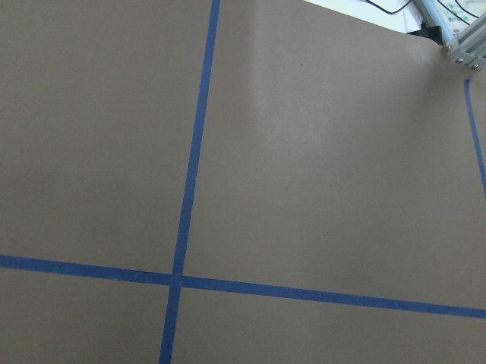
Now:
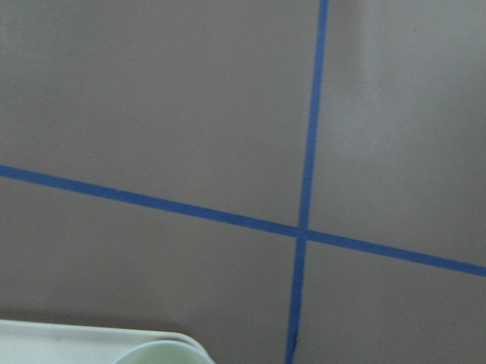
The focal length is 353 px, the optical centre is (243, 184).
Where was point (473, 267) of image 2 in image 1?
[353, 299]
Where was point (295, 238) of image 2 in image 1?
[168, 287]
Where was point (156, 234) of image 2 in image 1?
[8, 297]
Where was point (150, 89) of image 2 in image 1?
[9, 134]
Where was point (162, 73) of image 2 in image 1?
[24, 117]
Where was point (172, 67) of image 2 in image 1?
[36, 109]
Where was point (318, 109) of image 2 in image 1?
[198, 148]
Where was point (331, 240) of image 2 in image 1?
[208, 285]
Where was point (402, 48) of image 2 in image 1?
[287, 83]
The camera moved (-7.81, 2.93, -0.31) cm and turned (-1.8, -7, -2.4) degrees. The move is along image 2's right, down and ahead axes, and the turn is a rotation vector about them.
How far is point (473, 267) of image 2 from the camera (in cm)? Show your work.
In image 1: (353, 299)
Lens distortion: small
Without the rotation = (353, 299) rotated by (1.8, 7, 2.4) degrees = (396, 297)
Disparity in x = 396 − 473 = -77 px
Pixels from centre = 396 − 243 = 153 px
Depth = (focal length × move right − pixels from centre × move ahead) / disparity = (353 × (-7.81) − 153 × (-0.31)) / (-77) = (-2756.93 − (-47.43)) / (-77) = -2709.5 / (-77) = 35.2 cm
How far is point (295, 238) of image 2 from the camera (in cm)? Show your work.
In image 1: (168, 287)
Lens distortion: small
Without the rotation = (168, 287) rotated by (1.8, 7, 2.4) degrees = (209, 271)
Disparity in x = 209 − 295 = -86 px
Pixels from centre = 209 − 243 = -34 px
Depth = (focal length × move right − pixels from centre × move ahead) / disparity = (353 × (-7.81) − (-34) × (-0.31)) / (-86) = (-2756.93 − 10.54) / (-86) = -2767.47 / (-86) = 32.2 cm
